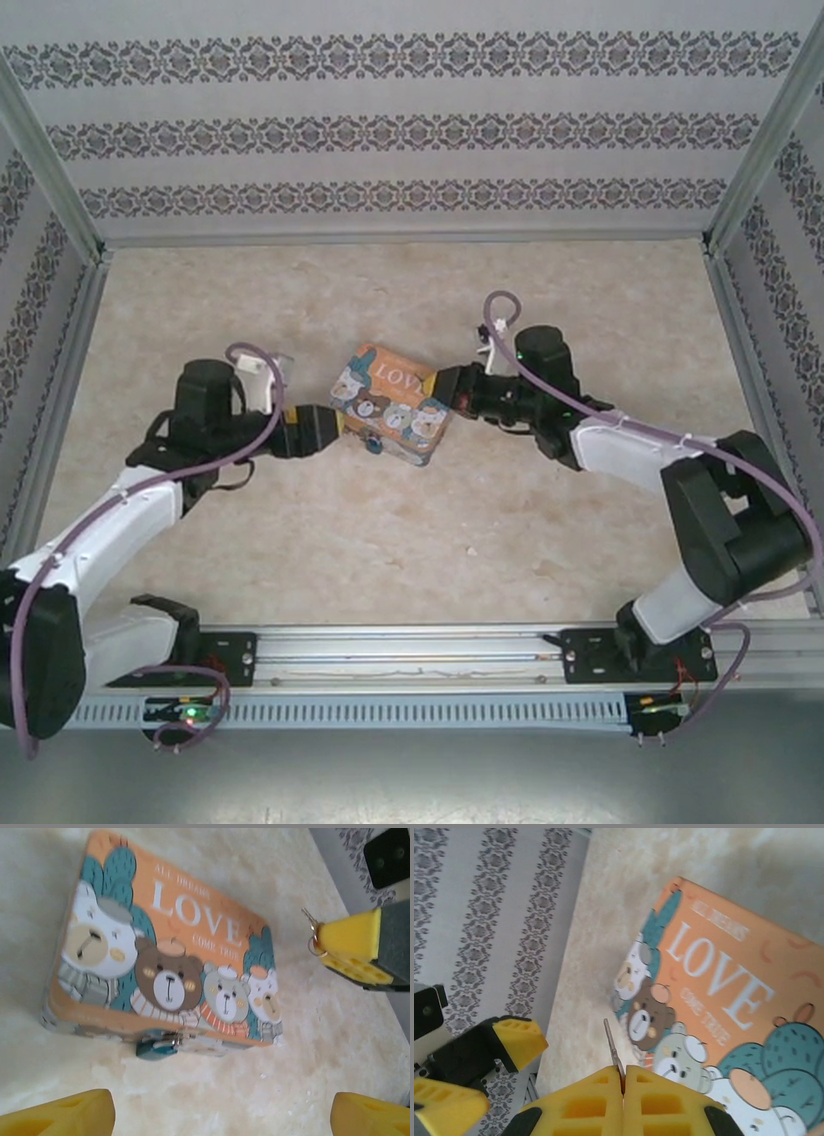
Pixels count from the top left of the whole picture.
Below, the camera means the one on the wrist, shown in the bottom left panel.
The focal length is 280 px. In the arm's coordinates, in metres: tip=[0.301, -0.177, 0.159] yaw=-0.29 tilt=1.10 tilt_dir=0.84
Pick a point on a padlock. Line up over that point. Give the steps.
Padlock: pixel (155, 1045)
Spot straight below the gripper: (90, 1126)
Gap right in the picture: about 0.027 m
Gap up in the picture: about 0.056 m
Picture right, in the arm's axes = (cos(yaw), sin(yaw)) = (cos(-0.29), sin(-0.29)) = (0.958, -0.286)
Picture up, in the arm's axes = (-sin(yaw), cos(yaw)) = (0.286, 0.958)
Move = gap right * picture right + gap up * picture up = 0.027 * (0.958, -0.286) + 0.056 * (0.286, 0.958) = (0.042, 0.046) m
Goal = tip + move = (0.301, -0.177) + (0.042, 0.046) = (0.343, -0.131) m
Distance to move = sqrt(0.042^2 + 0.046^2) = 0.062 m
Lined up before moving (within 0.02 m)? 0.062 >= 0.02, so no
